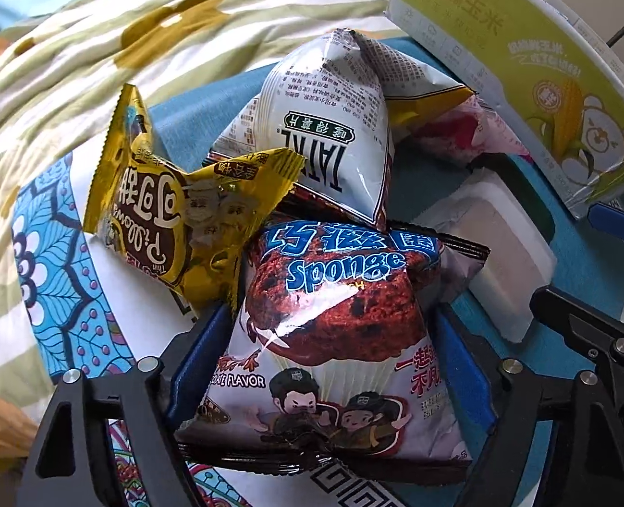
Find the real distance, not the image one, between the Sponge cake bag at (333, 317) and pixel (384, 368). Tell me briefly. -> Best guess: 0.8in.
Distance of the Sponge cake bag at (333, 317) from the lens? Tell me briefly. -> Maybe 3.2in.
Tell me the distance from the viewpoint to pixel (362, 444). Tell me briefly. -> Estimated at 2.9in.
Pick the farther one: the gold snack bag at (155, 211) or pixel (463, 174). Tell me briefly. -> Pixel (463, 174) sits farther back.
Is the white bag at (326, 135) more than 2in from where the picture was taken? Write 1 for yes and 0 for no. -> 1
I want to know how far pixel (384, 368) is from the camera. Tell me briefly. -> About 3.0in.
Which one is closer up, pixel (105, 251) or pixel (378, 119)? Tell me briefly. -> Pixel (378, 119) is closer to the camera.
